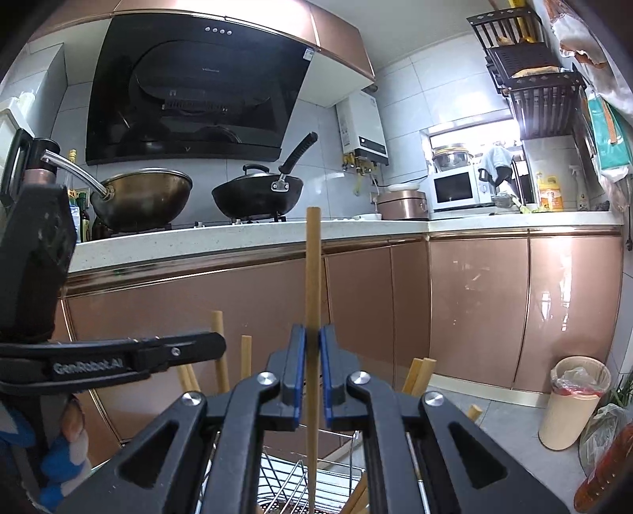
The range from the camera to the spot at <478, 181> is 42.1 in.
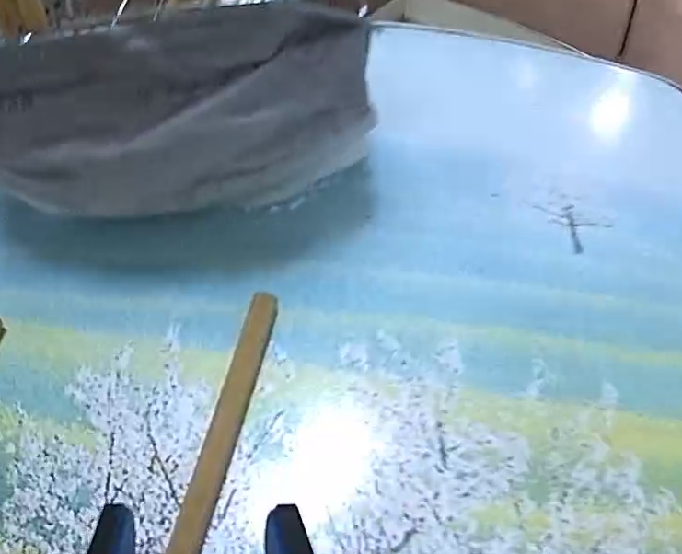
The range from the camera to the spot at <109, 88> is 5.4 in.
